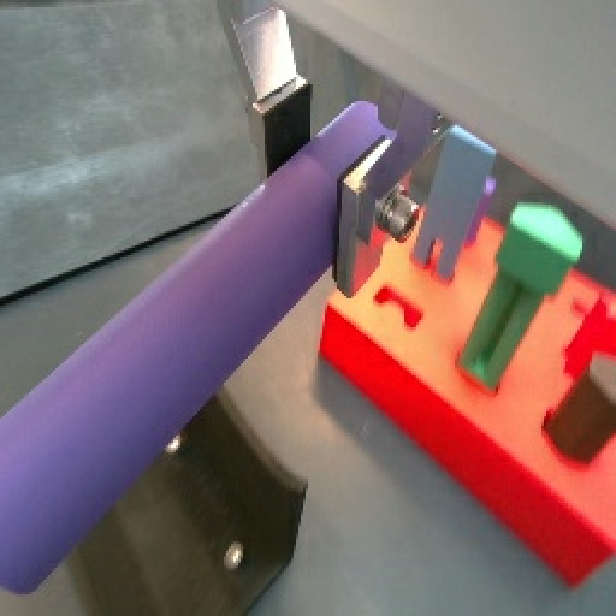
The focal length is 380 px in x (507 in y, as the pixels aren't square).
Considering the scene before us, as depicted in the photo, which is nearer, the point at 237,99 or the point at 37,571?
the point at 37,571

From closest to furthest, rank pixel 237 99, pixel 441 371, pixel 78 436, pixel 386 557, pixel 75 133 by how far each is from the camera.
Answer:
1. pixel 78 436
2. pixel 386 557
3. pixel 441 371
4. pixel 75 133
5. pixel 237 99

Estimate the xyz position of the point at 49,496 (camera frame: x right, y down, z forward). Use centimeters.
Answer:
(-7.0, 3.9, 10.3)

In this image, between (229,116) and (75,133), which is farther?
(229,116)

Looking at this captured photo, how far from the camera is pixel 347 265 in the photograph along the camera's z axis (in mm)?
142

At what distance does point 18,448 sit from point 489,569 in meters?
0.281

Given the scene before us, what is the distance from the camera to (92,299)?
0.354 meters

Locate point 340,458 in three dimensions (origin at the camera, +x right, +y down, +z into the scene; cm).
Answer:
(3.1, 8.8, 29.3)

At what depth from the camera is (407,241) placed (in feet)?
1.277

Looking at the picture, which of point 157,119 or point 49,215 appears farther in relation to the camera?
point 157,119

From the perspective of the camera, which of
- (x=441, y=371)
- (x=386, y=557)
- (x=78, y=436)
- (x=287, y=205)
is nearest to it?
(x=78, y=436)

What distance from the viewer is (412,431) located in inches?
12.10

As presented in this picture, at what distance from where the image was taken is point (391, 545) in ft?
0.849

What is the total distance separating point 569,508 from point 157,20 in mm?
531

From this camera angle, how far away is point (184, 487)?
0.256 meters

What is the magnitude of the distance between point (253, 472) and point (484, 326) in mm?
179

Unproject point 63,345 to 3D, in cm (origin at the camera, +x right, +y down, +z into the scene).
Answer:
(-20.3, 2.4, 31.9)

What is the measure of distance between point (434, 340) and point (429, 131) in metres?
0.217

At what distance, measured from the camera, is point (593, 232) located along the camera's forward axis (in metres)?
0.431

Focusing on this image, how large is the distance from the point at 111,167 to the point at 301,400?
0.894ft

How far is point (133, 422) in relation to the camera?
112mm

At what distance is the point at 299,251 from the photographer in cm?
13.2

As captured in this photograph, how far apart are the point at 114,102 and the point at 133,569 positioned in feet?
1.153
